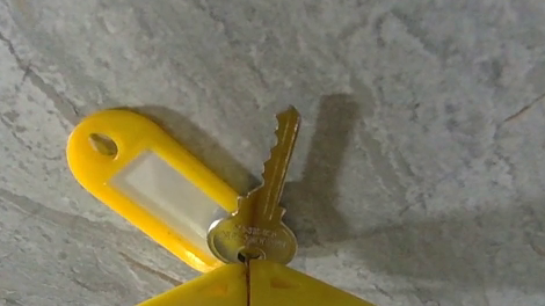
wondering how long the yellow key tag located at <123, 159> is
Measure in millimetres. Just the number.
33

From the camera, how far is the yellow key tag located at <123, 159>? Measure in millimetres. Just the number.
86

